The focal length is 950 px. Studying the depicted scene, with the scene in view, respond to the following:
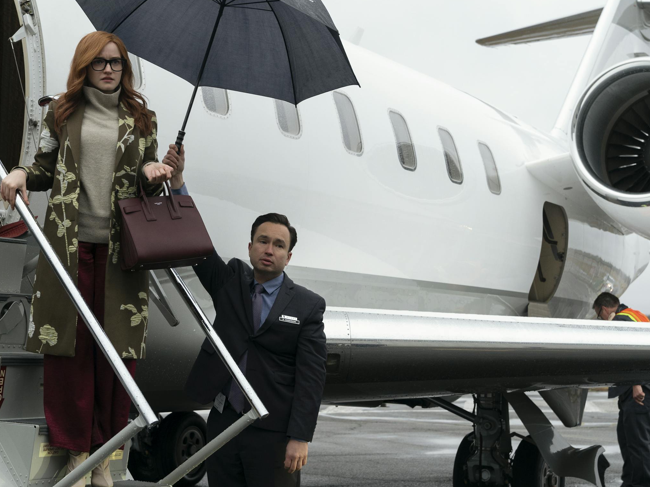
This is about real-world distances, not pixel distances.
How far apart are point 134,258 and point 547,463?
5248 millimetres

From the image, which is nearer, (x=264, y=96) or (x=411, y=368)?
(x=264, y=96)

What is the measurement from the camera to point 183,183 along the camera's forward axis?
157 inches

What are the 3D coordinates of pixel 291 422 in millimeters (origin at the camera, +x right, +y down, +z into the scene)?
(-135, 731, 3852)

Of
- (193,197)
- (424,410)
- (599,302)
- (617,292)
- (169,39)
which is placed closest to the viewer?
(169,39)

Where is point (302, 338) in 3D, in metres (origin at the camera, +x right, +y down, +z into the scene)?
(-0.09, 0.40, 4.01)

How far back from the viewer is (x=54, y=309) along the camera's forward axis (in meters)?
3.33

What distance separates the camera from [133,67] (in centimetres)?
488

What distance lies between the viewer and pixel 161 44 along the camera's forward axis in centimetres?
426

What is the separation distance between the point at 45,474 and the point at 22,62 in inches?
83.1

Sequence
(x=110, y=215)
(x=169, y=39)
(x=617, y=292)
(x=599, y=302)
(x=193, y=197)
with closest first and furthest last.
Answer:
(x=110, y=215) < (x=169, y=39) < (x=193, y=197) < (x=599, y=302) < (x=617, y=292)

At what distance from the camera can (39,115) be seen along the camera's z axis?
4.30 metres

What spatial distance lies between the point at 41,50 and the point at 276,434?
208 centimetres

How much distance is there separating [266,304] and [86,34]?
5.08ft

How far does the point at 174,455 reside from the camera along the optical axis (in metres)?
8.77

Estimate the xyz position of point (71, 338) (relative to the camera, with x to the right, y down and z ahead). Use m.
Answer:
(-0.90, 0.34, 3.32)

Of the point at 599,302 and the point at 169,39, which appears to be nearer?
the point at 169,39

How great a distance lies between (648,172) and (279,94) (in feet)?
14.1

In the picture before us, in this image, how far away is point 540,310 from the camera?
8.77 metres

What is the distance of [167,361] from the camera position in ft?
15.5

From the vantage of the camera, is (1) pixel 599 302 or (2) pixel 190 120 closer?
(2) pixel 190 120

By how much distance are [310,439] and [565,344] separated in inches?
101

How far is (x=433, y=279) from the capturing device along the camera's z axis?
7058mm
